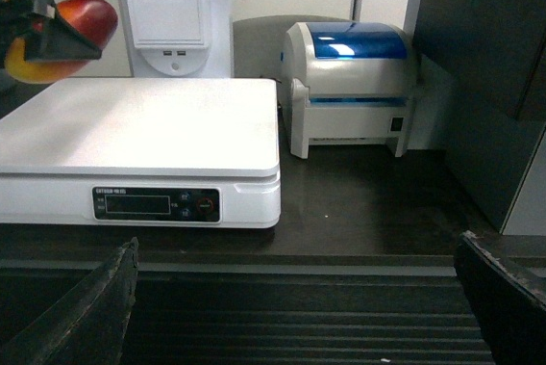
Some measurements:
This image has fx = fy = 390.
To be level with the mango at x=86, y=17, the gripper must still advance 27 cm.
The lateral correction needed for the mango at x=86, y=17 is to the left.
